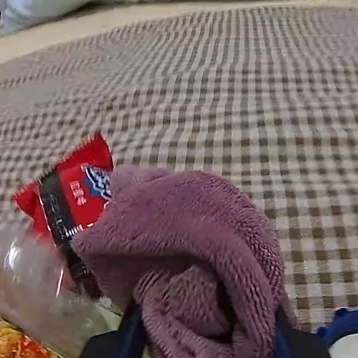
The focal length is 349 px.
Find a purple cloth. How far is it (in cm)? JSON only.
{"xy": [191, 271], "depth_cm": 10.7}
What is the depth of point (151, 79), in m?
0.352
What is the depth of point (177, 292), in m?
0.106
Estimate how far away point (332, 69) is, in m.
0.317
